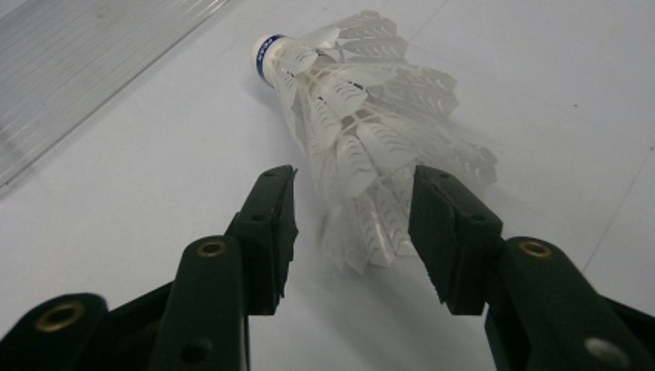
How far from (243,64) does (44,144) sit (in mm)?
124

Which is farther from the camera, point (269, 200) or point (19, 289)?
point (19, 289)

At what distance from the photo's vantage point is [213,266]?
65 millimetres

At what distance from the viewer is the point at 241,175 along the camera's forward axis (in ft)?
0.537

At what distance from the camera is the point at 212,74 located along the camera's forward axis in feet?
0.648

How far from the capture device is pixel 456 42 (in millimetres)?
180

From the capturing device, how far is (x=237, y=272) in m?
0.063

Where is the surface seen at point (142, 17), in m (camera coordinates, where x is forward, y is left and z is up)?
(0.230, 0.127, 0.116)

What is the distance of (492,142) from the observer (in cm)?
15.1

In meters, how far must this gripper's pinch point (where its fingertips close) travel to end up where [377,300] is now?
0.043

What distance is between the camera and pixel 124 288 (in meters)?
0.148

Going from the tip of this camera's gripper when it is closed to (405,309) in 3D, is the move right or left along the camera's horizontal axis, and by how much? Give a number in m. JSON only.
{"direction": "right", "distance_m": 0.021}

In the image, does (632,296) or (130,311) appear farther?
(632,296)

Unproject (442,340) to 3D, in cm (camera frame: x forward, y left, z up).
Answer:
(12.0, -4.2, -5.6)

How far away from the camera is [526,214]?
0.135m

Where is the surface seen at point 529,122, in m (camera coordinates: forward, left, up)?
(0.152, -0.092, 0.028)

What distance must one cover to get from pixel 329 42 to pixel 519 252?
100 millimetres

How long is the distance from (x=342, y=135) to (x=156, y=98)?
0.141m

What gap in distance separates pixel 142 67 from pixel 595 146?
0.246 m

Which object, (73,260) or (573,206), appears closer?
(573,206)

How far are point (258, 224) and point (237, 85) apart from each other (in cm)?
13.9

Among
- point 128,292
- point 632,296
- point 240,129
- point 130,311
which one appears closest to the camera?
point 130,311

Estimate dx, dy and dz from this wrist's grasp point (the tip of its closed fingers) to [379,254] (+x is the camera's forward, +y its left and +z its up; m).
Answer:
(0.015, -0.011, -0.020)

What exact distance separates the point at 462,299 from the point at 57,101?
25.0 cm

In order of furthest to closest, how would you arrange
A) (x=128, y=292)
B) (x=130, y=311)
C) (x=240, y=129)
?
(x=240, y=129)
(x=128, y=292)
(x=130, y=311)

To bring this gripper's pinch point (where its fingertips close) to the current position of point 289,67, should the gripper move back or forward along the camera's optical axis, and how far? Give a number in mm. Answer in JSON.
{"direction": "forward", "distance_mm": 24}

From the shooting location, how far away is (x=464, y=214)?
0.074 meters
